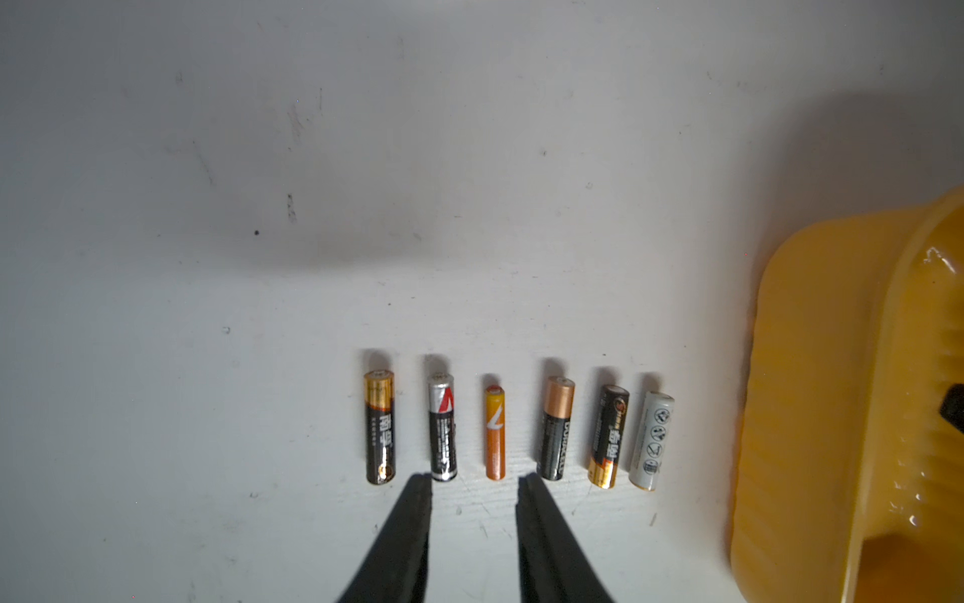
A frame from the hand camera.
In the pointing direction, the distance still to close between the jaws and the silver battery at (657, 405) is 7.3 cm.
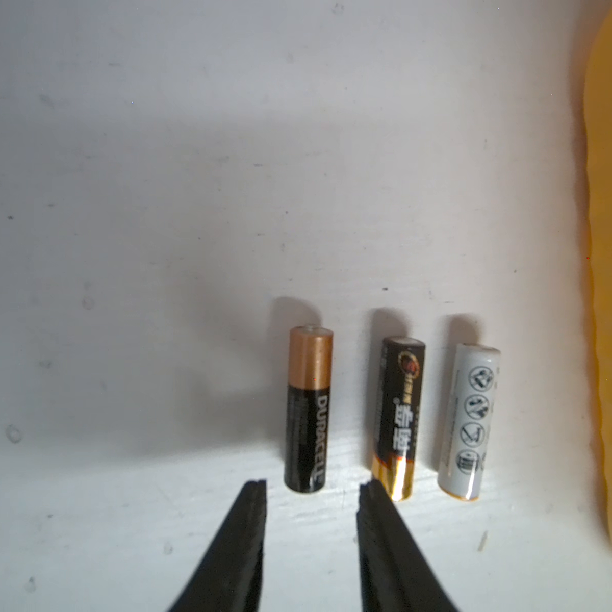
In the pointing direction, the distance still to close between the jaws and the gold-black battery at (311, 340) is 2.6 cm.
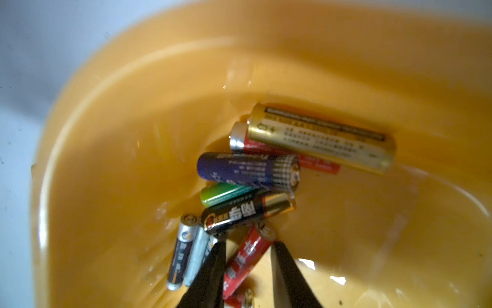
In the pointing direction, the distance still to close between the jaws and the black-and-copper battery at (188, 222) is 0.8 cm.
